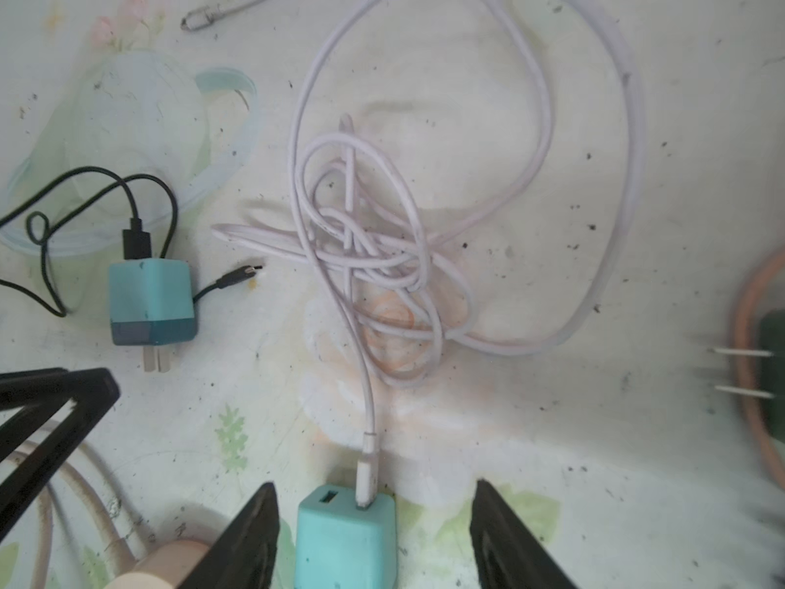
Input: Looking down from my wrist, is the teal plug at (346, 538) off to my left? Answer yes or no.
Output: yes
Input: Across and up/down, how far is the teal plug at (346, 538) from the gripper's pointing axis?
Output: Shift 0.5 inches to the left and 2.1 inches down.
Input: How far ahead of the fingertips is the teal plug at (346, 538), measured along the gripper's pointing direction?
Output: Still 0.8 inches.
